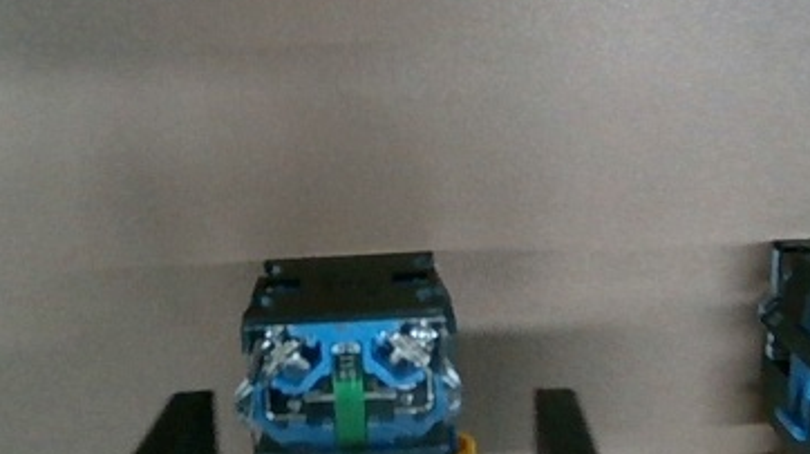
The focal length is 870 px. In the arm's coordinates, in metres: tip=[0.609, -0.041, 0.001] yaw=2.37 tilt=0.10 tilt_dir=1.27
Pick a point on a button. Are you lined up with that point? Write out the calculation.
Button: pixel (350, 414)
Going straight down, the gripper lands at: (373, 428)
Error right in the picture: about -0.003 m
Error up in the picture: about 0.018 m
Picture right, in the arm's axes = (cos(yaw), sin(yaw)) = (cos(2.37), sin(2.37)) = (-0.717, 0.697)
Picture up, in the arm's axes = (-sin(yaw), cos(yaw)) = (-0.697, -0.717)
Move = error right * picture right + error up * picture up = -0.003 * (-0.717, 0.697) + 0.018 * (-0.697, -0.717) = (-0.010, -0.015) m
Target = tip + move = (0.609, -0.041) + (-0.010, -0.015) = (0.599, -0.056) m
Length of the move = sqrt((-0.010)^2 + (-0.015)^2) = 0.018 m
Lined up (within 0.02 m)? 0.018 < 0.02, so yes
